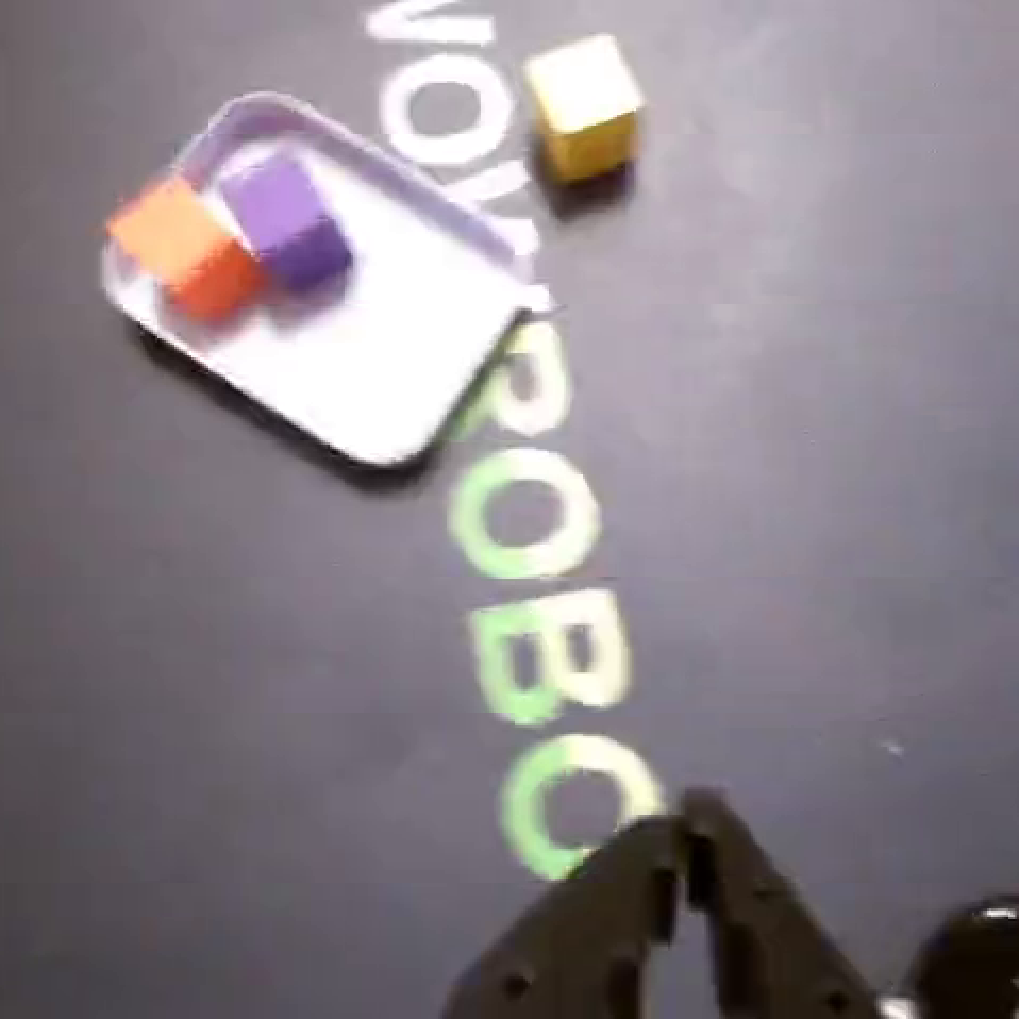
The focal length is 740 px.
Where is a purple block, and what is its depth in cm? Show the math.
Pixel: (292, 232)
Opposite edges: (249, 245), (323, 203)
Size in pixels = sqrt((323 - 249)^2 + (245 - 203)^2) = 85 px
Real size: about 2.3 cm
Distance = focal length * real size / size in pixels = 740 * 2.3 / 85 = 20.0 cm
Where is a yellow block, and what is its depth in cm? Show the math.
Pixel: (586, 92)
Opposite edges: (538, 124), (639, 90)
Size in pixels = sqrt((639 - 538)^2 + (124 - 90)^2) = 107 px
Real size: about 3.1 cm
Distance = focal length * real size / size in pixels = 740 * 3.1 / 107 = 21.4 cm
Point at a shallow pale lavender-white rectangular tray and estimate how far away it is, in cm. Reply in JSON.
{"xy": [366, 360], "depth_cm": 21.9}
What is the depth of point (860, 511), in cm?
22.5
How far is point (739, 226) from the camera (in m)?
0.233
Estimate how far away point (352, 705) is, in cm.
21.0
